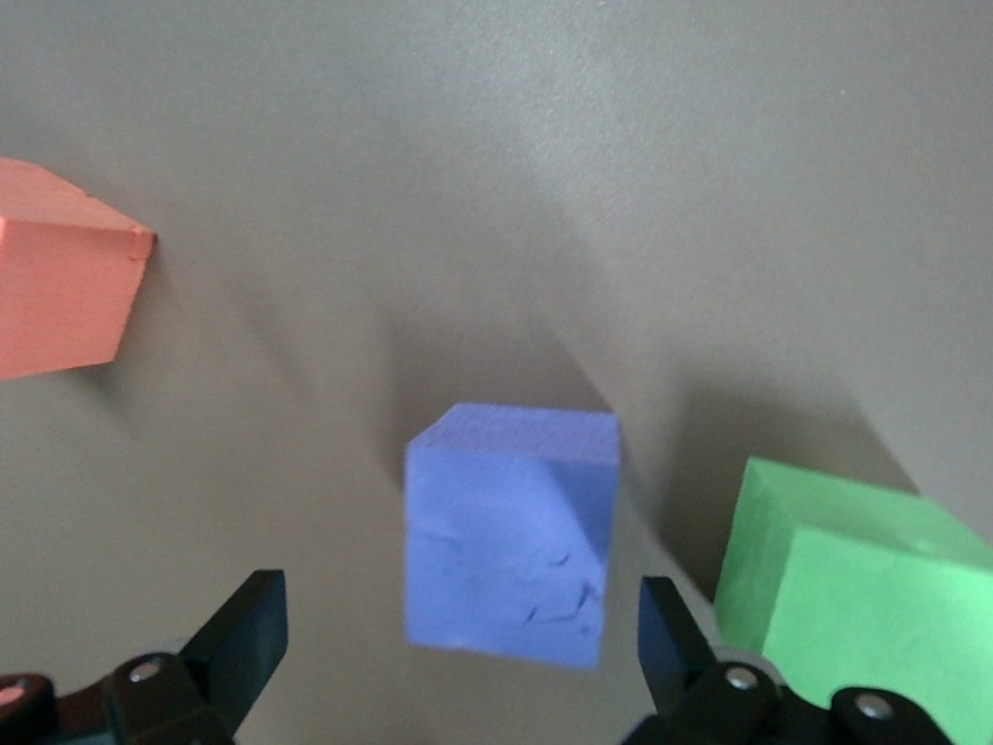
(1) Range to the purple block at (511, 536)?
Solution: Measured from the camera, the purple block at (511, 536) is 171 millimetres away.
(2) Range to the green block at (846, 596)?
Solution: Measured from the camera, the green block at (846, 596) is 157 millimetres away.
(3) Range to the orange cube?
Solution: Measured from the camera, the orange cube is 206 millimetres away.
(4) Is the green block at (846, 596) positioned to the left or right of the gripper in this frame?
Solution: In this image, the green block at (846, 596) sits on the gripper's right.
